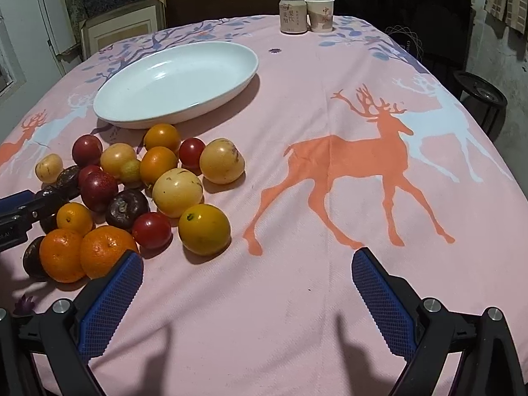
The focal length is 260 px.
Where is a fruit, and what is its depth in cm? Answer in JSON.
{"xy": [178, 190], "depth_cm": 20.1}
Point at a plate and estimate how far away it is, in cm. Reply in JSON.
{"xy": [180, 83], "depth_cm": 38.4}
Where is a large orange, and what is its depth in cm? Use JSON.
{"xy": [60, 247], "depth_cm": 15.8}
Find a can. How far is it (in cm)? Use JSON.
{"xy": [293, 5], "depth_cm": 48.8}
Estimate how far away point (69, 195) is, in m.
0.238
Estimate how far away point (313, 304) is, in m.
0.149
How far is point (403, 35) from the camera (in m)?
1.100
